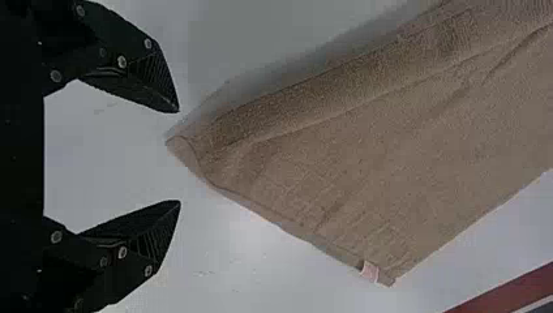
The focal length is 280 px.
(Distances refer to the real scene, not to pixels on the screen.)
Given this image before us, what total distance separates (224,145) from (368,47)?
148 millimetres

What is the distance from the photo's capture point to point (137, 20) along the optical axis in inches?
8.05

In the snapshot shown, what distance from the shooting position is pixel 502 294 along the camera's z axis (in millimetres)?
2043

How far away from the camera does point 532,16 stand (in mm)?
226

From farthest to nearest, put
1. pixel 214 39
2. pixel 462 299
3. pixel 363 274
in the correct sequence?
pixel 462 299 → pixel 363 274 → pixel 214 39

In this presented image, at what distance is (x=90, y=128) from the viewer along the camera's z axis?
0.227 m

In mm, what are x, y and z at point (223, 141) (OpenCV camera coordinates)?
(-48, -12, 239)

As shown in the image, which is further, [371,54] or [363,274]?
[363,274]

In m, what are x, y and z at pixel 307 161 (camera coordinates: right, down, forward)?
(0.025, 0.005, 0.266)

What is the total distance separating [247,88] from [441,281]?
37.4 centimetres

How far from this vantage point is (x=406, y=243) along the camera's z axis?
1.097ft

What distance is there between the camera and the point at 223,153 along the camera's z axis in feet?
0.795

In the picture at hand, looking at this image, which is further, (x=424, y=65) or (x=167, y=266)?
(x=167, y=266)

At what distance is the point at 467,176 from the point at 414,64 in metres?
0.148

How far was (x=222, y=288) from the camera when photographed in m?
0.335

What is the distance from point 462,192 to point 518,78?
124 millimetres

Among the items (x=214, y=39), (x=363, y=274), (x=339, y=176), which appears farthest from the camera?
(x=363, y=274)

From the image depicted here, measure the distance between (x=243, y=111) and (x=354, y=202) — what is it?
5.86 inches

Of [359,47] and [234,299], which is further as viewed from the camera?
[234,299]

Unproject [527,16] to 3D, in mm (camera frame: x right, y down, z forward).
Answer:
(197, -111, 225)

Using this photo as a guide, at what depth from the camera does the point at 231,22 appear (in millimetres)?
217

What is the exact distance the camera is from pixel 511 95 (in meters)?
0.260

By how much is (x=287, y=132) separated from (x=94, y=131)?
0.158 m
